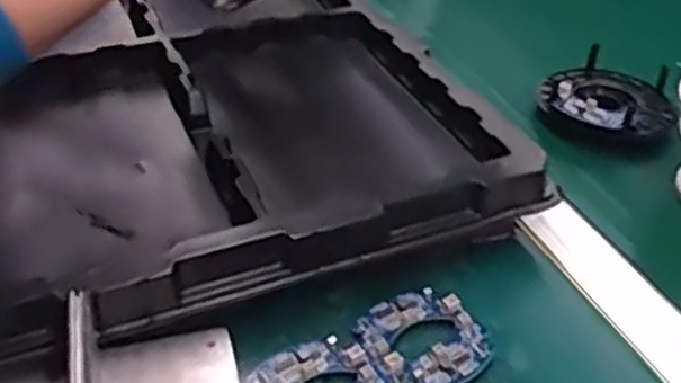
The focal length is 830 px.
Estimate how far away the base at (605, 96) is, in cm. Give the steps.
Endpoints: (535, 103), (672, 104)
True size: about 10.7 cm
Size in the image = sqrt((672 - 535)^2 + (104 - 103)^2) = 137 px
Depth = focal length * true size / size in the image = 830 * 10.7 / 137 = 64.8 cm
